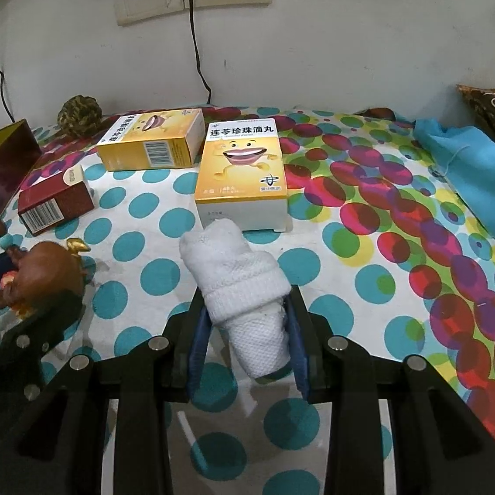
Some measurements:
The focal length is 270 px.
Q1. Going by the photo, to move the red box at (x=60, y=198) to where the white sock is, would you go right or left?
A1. right

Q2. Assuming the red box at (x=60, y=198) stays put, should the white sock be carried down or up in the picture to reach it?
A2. up

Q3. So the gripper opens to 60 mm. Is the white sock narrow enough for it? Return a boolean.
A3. true

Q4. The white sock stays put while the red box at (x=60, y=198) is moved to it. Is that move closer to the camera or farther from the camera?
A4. closer

